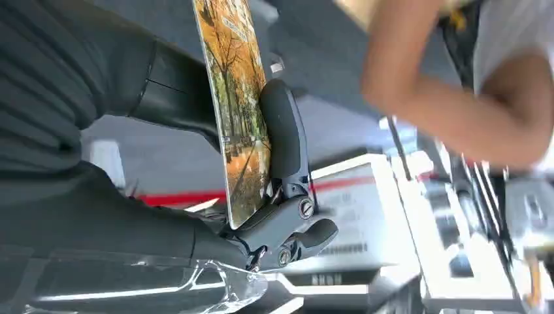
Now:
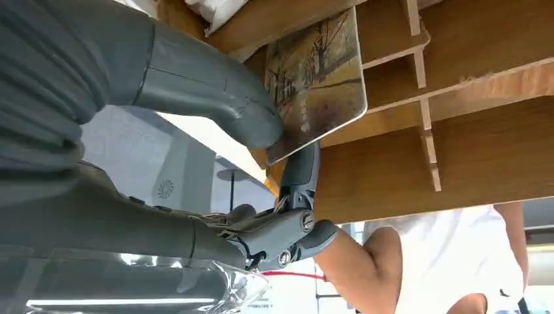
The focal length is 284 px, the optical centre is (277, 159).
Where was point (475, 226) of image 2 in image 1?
out of view
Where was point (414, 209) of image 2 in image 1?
out of view
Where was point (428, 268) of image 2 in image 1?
out of view
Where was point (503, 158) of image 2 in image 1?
out of view
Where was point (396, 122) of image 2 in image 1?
out of view
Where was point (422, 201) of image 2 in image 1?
out of view
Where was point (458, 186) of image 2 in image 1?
out of view
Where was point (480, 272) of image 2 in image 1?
out of view
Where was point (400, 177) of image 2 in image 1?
out of view
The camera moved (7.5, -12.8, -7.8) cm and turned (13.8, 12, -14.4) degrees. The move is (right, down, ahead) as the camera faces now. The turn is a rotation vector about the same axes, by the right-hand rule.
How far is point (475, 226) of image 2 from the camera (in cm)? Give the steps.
Match in image 1: out of view, so can't triangulate
Estimated depth ≈ 67.4 cm
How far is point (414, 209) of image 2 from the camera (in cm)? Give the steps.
Match in image 1: out of view, so can't triangulate
Estimated depth ≈ 17.8 cm
